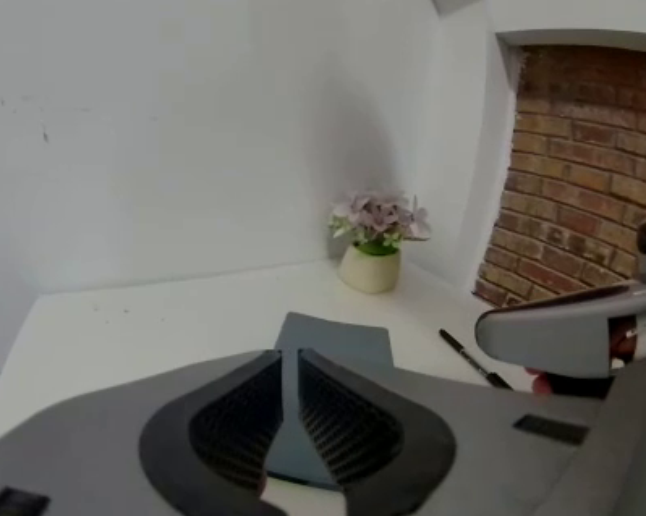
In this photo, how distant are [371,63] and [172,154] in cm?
47.6

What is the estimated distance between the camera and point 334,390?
0.084m

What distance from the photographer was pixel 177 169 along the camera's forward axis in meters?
0.335

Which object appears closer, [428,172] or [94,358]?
[94,358]

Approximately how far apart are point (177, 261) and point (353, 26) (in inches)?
24.15

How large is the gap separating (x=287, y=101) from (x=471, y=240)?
655 millimetres

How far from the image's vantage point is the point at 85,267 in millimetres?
301

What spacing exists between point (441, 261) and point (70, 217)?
2.822ft

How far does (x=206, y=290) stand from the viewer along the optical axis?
40.1 cm

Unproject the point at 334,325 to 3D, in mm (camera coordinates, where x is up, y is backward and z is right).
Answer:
(-105, -378, 18)

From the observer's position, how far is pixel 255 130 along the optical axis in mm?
382

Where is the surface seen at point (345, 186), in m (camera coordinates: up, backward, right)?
(0.163, -0.548, 0.055)

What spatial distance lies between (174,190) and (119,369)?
280 mm

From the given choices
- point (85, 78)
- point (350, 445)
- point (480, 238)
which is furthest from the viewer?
point (480, 238)

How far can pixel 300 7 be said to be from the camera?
12.56 inches

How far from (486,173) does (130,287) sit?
90.4cm

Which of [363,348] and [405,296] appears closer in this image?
[363,348]

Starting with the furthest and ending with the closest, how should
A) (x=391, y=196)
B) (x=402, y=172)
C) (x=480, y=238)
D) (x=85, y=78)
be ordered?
1. (x=480, y=238)
2. (x=402, y=172)
3. (x=391, y=196)
4. (x=85, y=78)

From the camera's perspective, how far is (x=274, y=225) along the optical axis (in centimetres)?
48.3

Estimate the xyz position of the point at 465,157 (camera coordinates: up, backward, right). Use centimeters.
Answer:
(25.6, -58.5, 39.0)

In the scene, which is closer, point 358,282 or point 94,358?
point 94,358

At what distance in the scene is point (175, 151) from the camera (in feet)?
1.056

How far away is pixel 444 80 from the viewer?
1.847 feet
